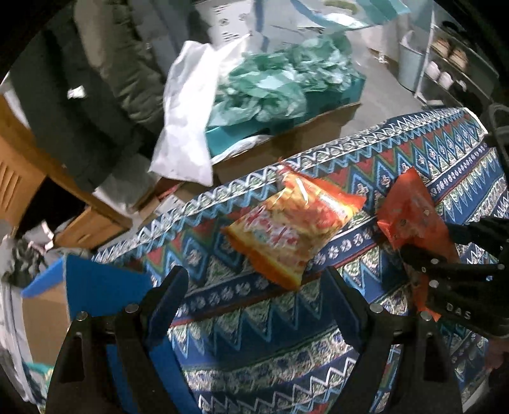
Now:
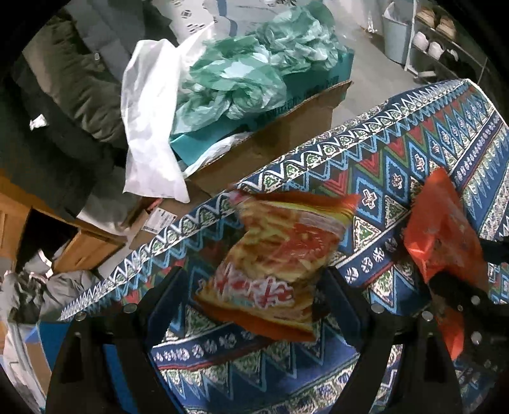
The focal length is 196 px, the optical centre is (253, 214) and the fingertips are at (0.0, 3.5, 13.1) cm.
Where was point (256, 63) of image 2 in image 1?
[284, 79]
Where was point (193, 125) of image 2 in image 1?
[229, 121]
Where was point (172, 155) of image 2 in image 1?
[204, 143]
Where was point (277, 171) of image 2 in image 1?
[295, 162]
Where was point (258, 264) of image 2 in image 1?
[282, 214]
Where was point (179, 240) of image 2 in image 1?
[212, 204]
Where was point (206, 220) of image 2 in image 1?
[237, 190]
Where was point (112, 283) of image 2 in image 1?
[136, 241]
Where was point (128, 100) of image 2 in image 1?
[171, 90]
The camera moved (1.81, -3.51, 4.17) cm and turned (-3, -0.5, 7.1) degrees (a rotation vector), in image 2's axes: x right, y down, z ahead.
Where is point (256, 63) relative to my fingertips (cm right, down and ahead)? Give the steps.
Same point in image 1: (284, 79)
Lens distortion: too large to triangulate
Depth ≈ 15.7 cm
Right of the camera ≈ 0.3 cm
Down from the camera ≈ -15.6 cm
From the fingertips = (right, down, depth) - fingertips = (0.3, -15.6, 15.7) - (0.0, 3.5, 13.1) = (0.3, -19.1, 2.6) cm
Is that point where the fingertips would close? no
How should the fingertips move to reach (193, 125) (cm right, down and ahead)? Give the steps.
Same point in image 1: (229, 121)
Lens distortion: too large to triangulate
Depth ≈ 19.0 cm
Right of the camera ≈ -6.5 cm
Down from the camera ≈ -9.6 cm
From the fingertips = (right, down, depth) - fingertips = (-6.5, -9.6, 19.0) - (0.0, 3.5, 13.1) = (-6.5, -13.1, 5.9) cm
Is that point where the fingertips would close? no
